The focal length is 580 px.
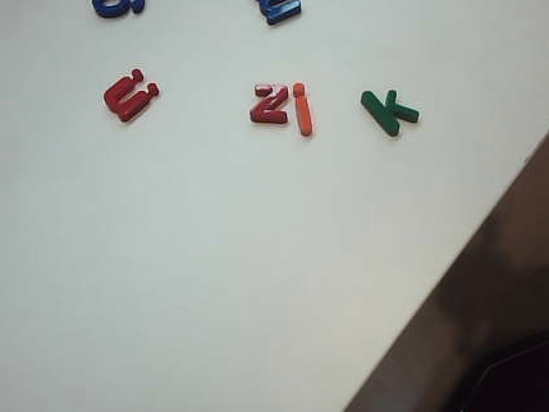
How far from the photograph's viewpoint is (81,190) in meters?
0.333

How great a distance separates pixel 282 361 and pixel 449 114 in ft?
0.559

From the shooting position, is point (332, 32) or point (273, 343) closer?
point (273, 343)

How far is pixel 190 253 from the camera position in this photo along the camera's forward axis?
1.030 ft

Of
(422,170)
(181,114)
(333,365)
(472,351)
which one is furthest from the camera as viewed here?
(472,351)

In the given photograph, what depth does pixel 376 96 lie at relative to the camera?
0.343m

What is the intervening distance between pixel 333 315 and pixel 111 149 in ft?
0.521

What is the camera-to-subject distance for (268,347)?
29.2 centimetres

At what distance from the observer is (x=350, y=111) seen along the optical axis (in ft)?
1.117

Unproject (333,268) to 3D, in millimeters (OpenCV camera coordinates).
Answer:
(31, 33, 306)

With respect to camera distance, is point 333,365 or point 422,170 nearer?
point 333,365

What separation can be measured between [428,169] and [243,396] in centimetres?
15.8

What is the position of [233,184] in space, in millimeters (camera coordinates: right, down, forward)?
(-23, -12, 328)

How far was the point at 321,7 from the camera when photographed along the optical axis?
1.215ft

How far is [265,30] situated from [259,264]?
0.151 m

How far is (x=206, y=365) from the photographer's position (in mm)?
291

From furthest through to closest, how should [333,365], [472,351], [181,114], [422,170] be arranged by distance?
1. [472,351]
2. [181,114]
3. [422,170]
4. [333,365]

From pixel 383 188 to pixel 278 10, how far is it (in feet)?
0.433

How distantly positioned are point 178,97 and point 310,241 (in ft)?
0.392

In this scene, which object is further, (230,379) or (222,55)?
(222,55)

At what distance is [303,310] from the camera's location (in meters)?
0.298

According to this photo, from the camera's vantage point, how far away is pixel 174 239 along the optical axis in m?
0.318

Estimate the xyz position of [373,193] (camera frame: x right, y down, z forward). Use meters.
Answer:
(0.055, -0.007, 0.320)
